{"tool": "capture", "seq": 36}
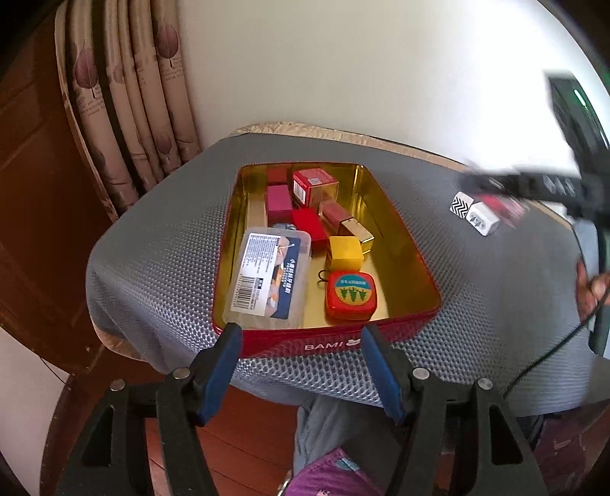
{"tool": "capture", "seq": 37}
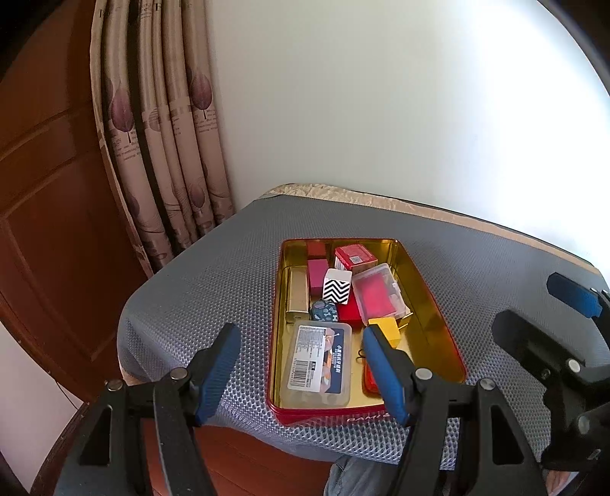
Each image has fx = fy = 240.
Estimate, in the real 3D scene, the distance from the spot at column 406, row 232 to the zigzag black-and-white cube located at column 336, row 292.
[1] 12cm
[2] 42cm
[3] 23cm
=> 3
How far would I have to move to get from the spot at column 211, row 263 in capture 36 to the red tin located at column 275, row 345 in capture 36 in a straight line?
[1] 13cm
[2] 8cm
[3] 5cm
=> 1
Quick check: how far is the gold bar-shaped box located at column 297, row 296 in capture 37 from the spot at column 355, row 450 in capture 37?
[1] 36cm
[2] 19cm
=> 2
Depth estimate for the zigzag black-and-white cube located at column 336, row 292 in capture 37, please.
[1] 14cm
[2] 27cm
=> 2
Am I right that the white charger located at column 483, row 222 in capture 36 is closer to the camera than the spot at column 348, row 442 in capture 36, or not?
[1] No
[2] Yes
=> 1
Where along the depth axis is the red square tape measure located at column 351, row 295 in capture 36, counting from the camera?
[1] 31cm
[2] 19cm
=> 2
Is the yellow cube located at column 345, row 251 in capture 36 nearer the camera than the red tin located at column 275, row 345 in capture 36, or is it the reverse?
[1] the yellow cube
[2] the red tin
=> 2
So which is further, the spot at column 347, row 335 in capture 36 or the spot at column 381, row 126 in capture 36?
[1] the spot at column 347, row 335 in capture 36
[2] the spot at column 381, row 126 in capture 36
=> 2
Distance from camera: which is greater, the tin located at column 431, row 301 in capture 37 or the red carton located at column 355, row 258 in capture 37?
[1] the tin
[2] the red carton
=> 2
